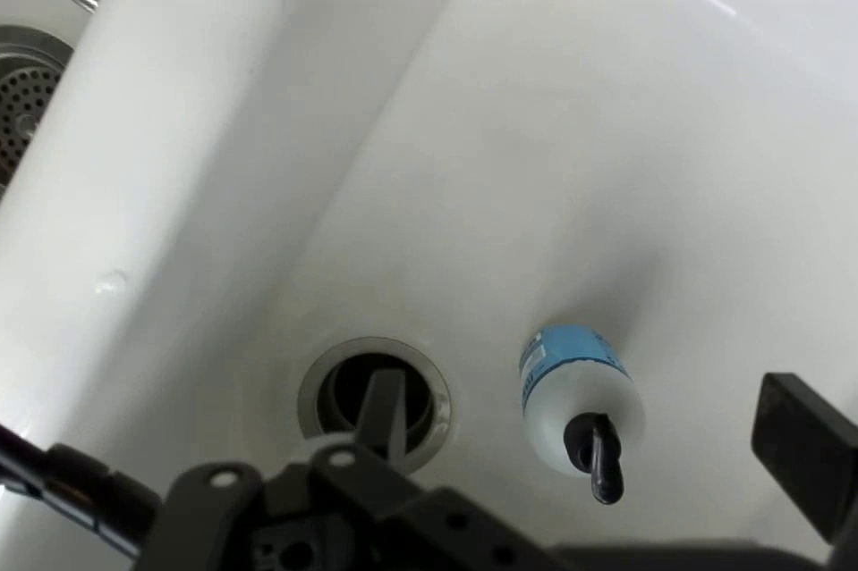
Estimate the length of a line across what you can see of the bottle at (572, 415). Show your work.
Real size ≈ 6.5 cm
Opposite edges: (524, 418), (643, 411)
Apparent size = √((643 − 524)² + (418 − 411)²) = 119 px
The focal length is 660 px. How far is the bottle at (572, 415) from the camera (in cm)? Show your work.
Depth = focal length × real size ÷ apparent size = 660 × 6.5 ÷ 119 = 36.1 cm
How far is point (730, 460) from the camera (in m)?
0.486
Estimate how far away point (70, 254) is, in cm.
21.4
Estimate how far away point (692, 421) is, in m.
0.480
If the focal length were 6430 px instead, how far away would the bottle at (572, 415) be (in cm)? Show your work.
Depth = focal length × real size ÷ apparent size = 6430 × 6.5 ÷ 119 = 351.2 cm
